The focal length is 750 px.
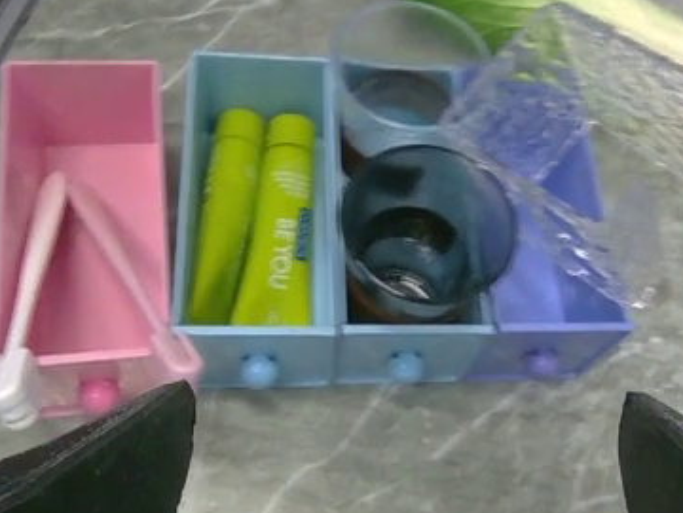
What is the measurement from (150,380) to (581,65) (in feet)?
0.83

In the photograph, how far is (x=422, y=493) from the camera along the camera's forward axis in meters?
0.39

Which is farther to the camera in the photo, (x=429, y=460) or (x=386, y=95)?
(x=386, y=95)

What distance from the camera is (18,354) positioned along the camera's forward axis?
0.32 meters

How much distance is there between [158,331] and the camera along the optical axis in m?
0.34

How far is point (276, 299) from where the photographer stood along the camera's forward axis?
1.347 feet

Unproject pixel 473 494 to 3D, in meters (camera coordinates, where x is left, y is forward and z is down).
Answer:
(-0.072, 0.390, 0.129)

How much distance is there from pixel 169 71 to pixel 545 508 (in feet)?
1.18

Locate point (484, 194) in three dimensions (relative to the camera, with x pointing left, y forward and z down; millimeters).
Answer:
(-68, 351, -29)

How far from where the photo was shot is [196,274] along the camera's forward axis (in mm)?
395

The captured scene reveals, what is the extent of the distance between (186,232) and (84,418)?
11.1 centimetres

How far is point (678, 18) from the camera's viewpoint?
481mm

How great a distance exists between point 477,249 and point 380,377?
9.0 cm

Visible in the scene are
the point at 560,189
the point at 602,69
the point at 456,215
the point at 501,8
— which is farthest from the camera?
the point at 501,8

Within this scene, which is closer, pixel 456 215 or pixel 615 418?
pixel 456 215

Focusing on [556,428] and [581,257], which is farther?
[556,428]

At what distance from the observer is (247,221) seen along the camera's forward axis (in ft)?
1.40

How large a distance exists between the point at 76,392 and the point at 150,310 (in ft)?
0.18

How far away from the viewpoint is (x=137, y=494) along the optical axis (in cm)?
12.4

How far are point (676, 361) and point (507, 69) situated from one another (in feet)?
0.72

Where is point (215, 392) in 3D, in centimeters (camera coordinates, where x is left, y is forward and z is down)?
(6.7, 40.5, 7.3)

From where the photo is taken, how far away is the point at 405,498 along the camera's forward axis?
387 mm

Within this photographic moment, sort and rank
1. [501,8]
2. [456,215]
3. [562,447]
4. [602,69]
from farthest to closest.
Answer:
[501,8] > [562,447] > [456,215] > [602,69]
